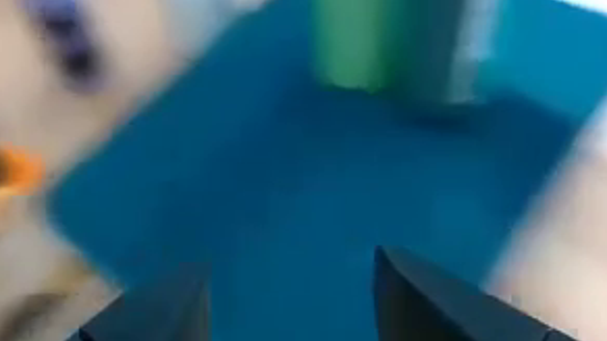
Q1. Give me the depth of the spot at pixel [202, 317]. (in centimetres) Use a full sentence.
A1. Relative to the camera, the spot at pixel [202, 317] sits at a depth of 9.1 cm.

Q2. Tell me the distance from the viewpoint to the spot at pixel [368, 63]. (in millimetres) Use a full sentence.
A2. The distance from the camera to the spot at pixel [368, 63] is 402 mm.

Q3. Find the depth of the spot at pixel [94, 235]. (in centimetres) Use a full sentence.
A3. The range from the camera to the spot at pixel [94, 235] is 33.9 cm.

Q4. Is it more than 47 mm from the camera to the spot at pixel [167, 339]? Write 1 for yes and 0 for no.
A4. 1

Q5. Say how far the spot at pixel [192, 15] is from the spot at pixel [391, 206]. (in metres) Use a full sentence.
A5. A straight line from the spot at pixel [192, 15] to the spot at pixel [391, 206] would be 0.172 m long.

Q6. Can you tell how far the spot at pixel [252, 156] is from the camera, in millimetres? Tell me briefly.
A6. The spot at pixel [252, 156] sits 393 mm from the camera.

